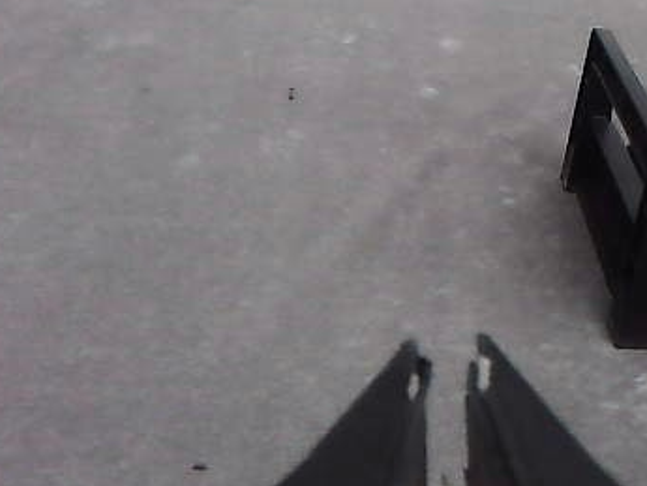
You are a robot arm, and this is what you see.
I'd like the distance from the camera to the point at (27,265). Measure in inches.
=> 13.6
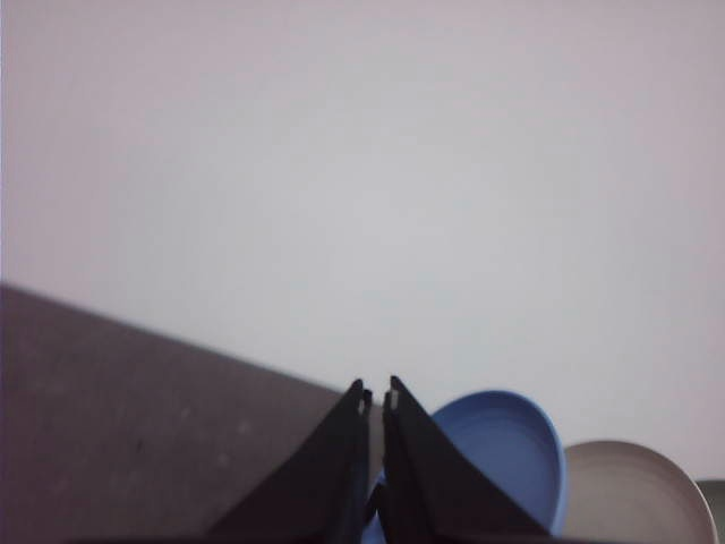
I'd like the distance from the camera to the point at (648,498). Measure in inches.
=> 17.0
